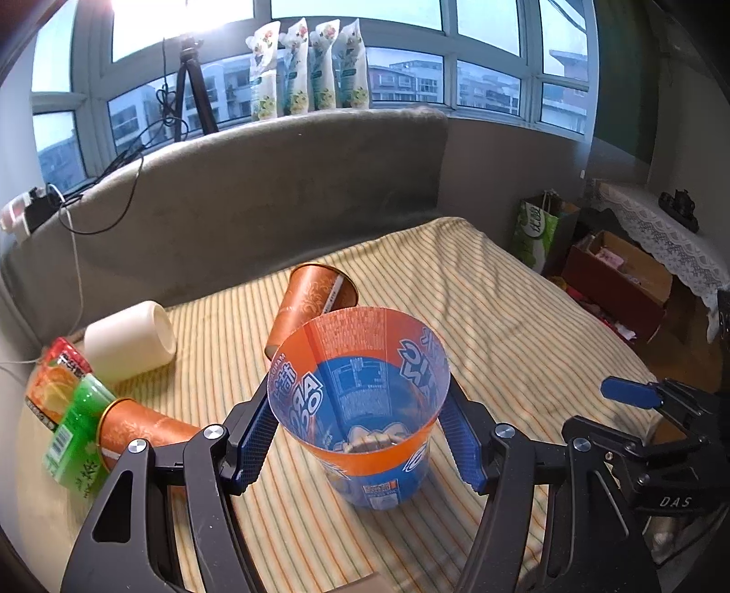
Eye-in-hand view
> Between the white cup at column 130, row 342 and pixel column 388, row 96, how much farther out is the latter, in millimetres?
Seen from the camera, pixel column 388, row 96 lies further off than the white cup at column 130, row 342 by about 828 millimeters.
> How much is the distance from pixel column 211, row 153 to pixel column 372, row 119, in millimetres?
The segment joining pixel column 211, row 153 and pixel column 372, row 119 has a length of 232 millimeters.
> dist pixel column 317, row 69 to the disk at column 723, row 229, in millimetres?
I don't see the disk anywhere in the frame.
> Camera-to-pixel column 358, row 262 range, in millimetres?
Relative to the camera, pixel column 358, row 262 sits at a depth of 365 millimeters.
